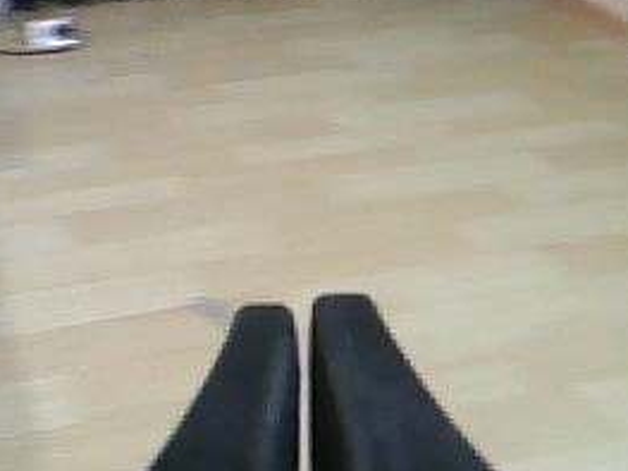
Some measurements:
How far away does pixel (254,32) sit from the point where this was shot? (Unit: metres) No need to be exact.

3.14 metres

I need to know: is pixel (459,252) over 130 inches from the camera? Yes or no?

no

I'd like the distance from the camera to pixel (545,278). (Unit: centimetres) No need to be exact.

203 centimetres

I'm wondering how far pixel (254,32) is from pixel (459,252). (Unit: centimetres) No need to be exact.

125 centimetres

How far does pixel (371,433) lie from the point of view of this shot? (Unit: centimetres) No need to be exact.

9 centimetres

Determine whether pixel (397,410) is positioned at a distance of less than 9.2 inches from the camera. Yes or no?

yes

